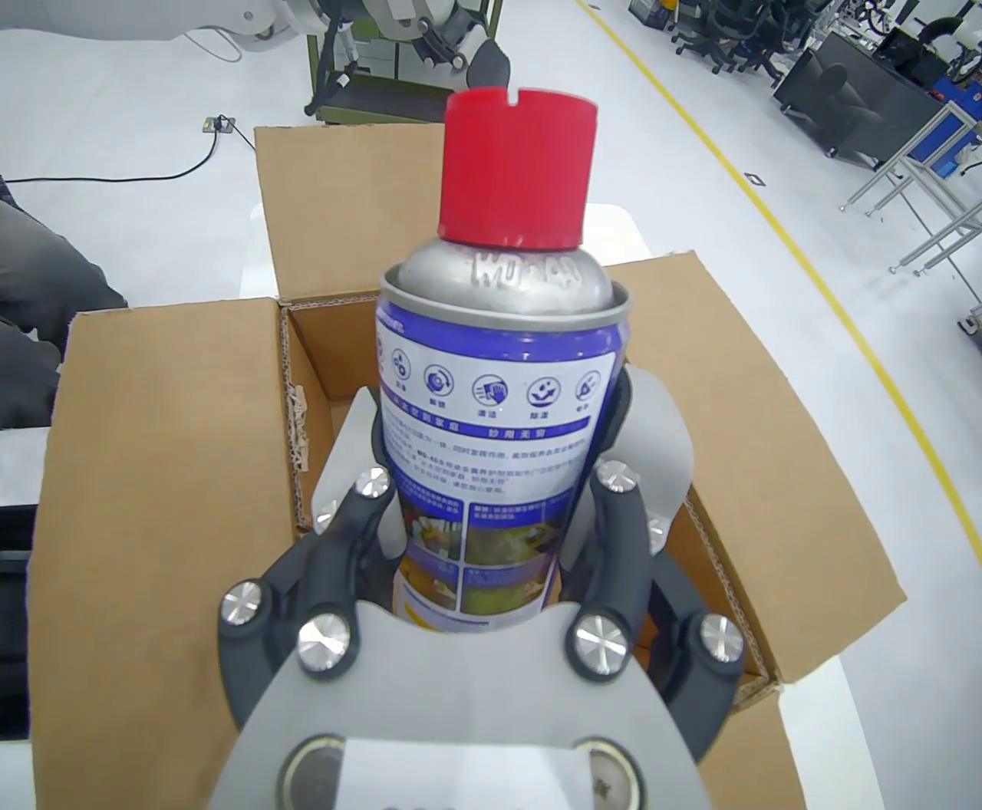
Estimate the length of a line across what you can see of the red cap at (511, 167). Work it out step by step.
True span ≈ 3.2 cm
Opposite edges: (443, 163), (589, 173)
Span in the image = √((589 - 443)² + (173 - 163)²) = 146 px
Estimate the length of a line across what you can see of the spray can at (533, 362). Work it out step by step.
True span ≈ 5.7 cm
Opposite edges: (378, 353), (618, 368)
Span in the image = √((618 - 378)² + (368 - 353)²) = 240 px
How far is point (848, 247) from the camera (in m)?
2.059
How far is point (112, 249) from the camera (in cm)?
100.9
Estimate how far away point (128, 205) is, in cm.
109.1
